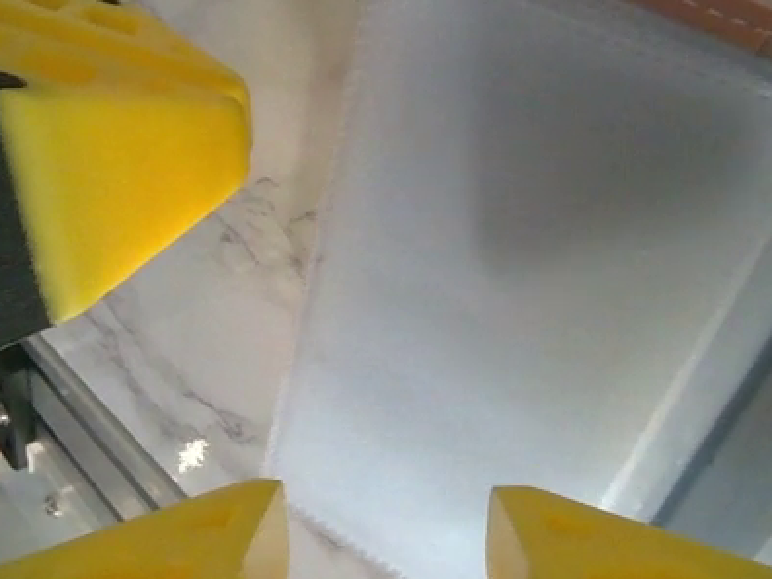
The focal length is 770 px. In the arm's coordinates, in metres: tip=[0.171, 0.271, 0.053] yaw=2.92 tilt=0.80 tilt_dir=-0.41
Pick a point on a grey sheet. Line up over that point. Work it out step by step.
Grey sheet: pixel (540, 279)
Going straight down, the gripper lands at: (517, 438)
Gap right in the picture ≈ 0.003 m
Gap up in the picture ≈ 0.025 m
Picture right, in the arm's axes = (cos(yaw), sin(yaw)) = (cos(2.92), sin(2.92)) = (-0.976, 0.220)
Picture up, in the arm's axes = (-sin(yaw), cos(yaw)) = (-0.220, -0.976)
Move = gap right × picture right + gap up × picture up = 0.003 × (-0.976, 0.220) + 0.025 × (-0.220, -0.976) = (-0.008, -0.024) m
New position = tip + move = (0.171, 0.271) + (-0.008, -0.024) = (0.163, 0.247) m
Length of the move = √((-0.008)² + (-0.024)²) = 0.025 m
Lined up before moving (within 0.02 m)? 0.025 ≥ 0.02, so no
